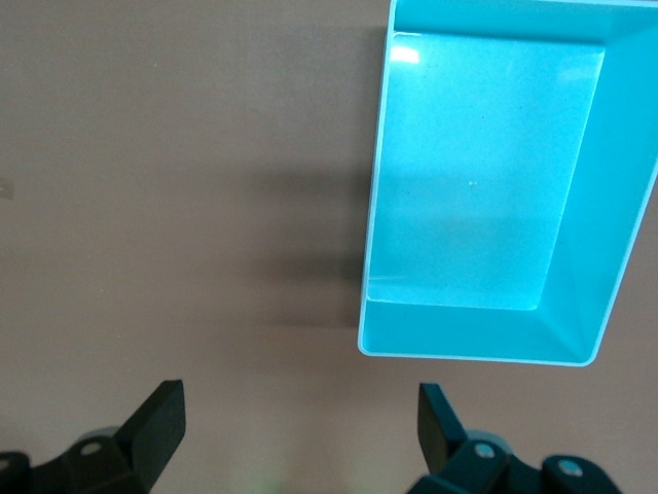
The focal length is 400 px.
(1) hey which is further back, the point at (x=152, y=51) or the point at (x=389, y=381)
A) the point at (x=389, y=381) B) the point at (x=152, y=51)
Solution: A)
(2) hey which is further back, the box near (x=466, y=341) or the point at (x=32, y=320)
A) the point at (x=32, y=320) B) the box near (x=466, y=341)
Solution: A)
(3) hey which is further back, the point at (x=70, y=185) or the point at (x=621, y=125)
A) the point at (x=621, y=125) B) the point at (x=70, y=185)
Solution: B)
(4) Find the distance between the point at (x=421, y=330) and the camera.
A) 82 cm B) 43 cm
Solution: B)
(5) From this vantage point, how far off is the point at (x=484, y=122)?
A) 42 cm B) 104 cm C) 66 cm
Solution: A)
